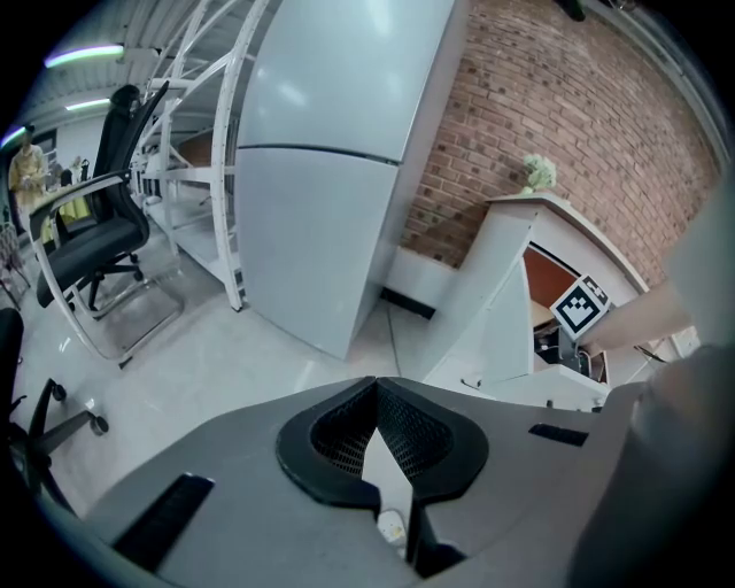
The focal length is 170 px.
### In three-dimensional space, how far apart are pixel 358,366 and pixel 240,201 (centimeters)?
About 74.0 centimeters.

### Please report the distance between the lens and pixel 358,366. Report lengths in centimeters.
About 68.1 centimeters.

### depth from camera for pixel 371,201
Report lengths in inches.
About 13.0 inches.

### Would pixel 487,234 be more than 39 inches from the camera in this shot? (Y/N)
N.

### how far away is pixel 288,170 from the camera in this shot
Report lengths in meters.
About 0.342 meters.

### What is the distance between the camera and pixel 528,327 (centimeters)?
About 21.9 centimeters.

